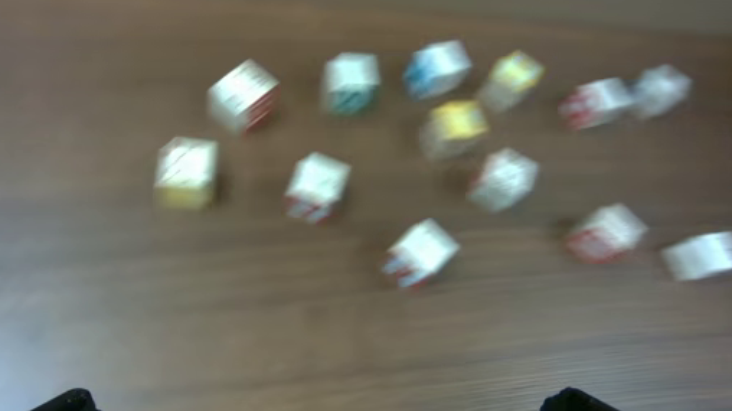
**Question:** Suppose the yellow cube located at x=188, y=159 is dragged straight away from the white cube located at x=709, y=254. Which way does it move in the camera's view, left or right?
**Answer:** left

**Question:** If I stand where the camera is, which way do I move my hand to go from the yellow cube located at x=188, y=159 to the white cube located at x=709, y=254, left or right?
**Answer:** right

